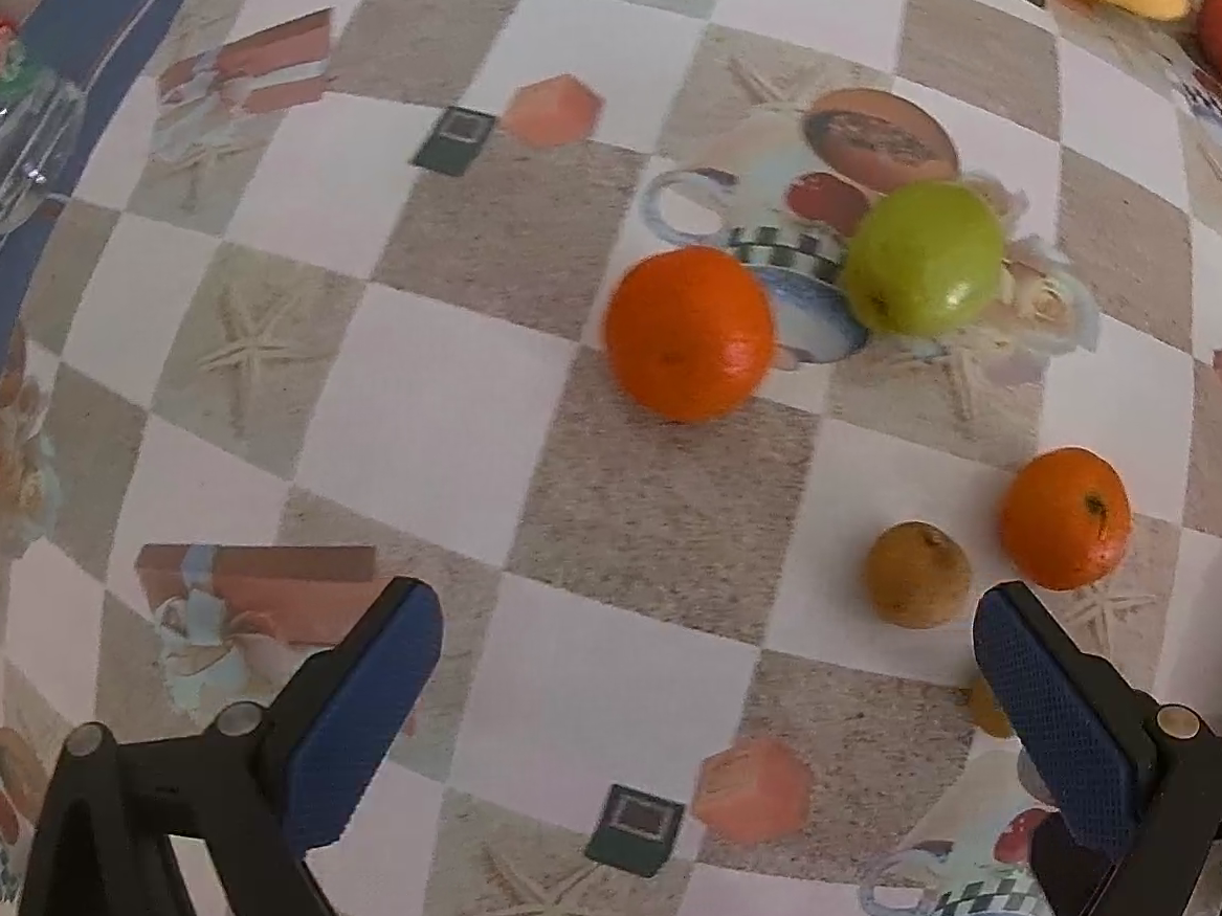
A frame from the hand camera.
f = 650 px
the tangerine seen at <688, 320> est. width	38mm.
3D dist the tangerine seen at <688, 320> to the green fruit seen at <920, 273>	57mm.
